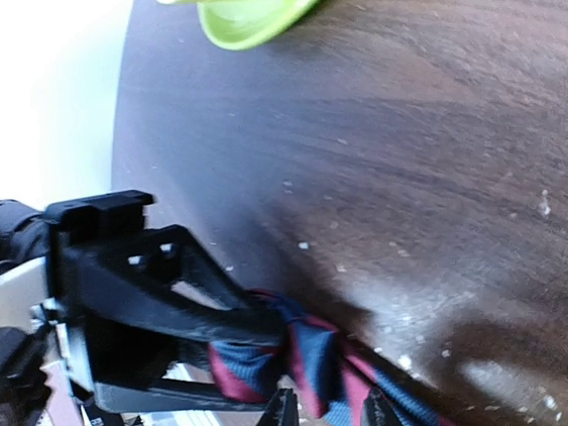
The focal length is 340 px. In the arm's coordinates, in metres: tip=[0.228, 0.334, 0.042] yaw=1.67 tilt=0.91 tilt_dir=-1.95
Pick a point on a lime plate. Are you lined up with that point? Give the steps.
Lime plate: pixel (235, 24)
Spot straight below the gripper: (389, 372)
Offset right in the picture ≈ -0.074 m
Offset up in the picture ≈ 0.150 m
Picture right, in the arm's axes = (cos(yaw), sin(yaw)) = (cos(1.67), sin(1.67)) = (-0.099, 0.995)
Picture up, in the arm's axes = (-sin(yaw), cos(yaw)) = (-0.995, -0.099)
Move = offset right × picture right + offset up × picture up = -0.074 × (-0.099, 0.995) + 0.150 × (-0.995, -0.099) = (-0.142, -0.088) m
Target = tip + move = (0.228, 0.334) + (-0.142, -0.088) = (0.086, 0.246) m
Distance to move = √((-0.142)² + (-0.088)²) = 0.167 m
Lined up (within 0.02 m)? 0.167 ≥ 0.02, so no
